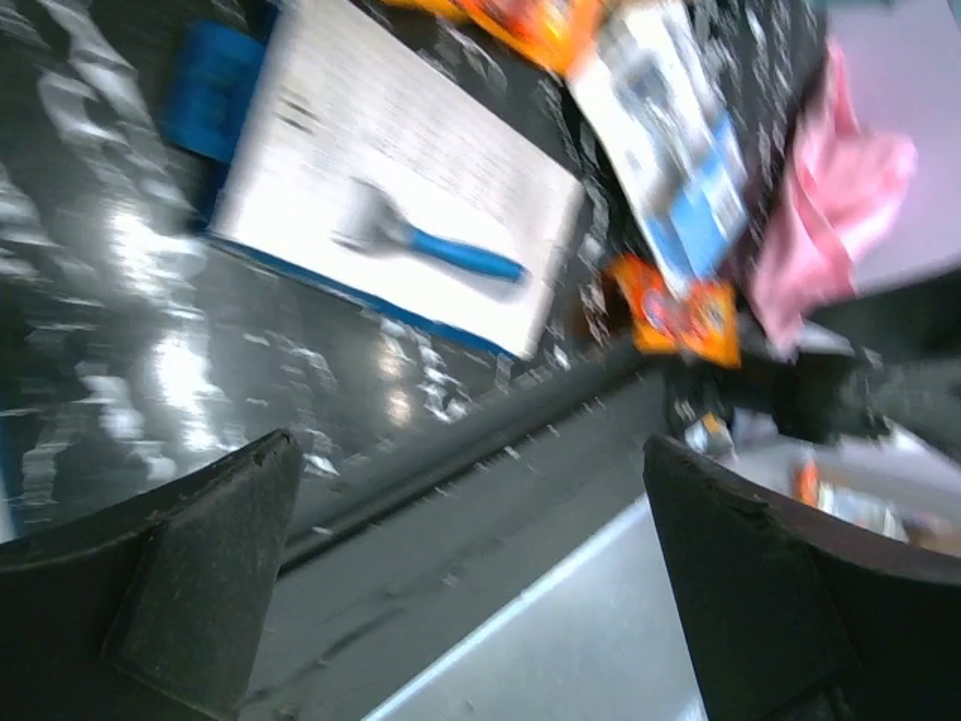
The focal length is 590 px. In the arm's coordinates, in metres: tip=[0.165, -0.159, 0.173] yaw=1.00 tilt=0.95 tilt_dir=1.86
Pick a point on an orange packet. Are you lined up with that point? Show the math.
Orange packet: at (698, 323)
Where the gripper would land, going straight down: (233, 351)
Gap right in the image ≈ 0.388 m
Gap up in the image ≈ -0.014 m, after correcting for the viewing angle (in raw pixels, the point is above the landing spot)
Image right, in the arm's axes = (cos(yaw), sin(yaw)) = (cos(1.00), sin(1.00)) = (0.540, 0.841)
Image up, in the arm's axes = (-sin(yaw), cos(yaw)) = (-0.841, 0.540)
Move = gap right * image right + gap up * image up = 0.388 * (0.540, 0.841) + (-0.014) * (-0.841, 0.540) = (0.221, 0.319) m
Target = tip + move = (0.165, -0.159) + (0.221, 0.319) = (0.386, 0.160) m
Length of the move = sqrt(0.221^2 + 0.319^2) = 0.388 m
Lined up (within 0.02 m)? 0.388 >= 0.02, so no
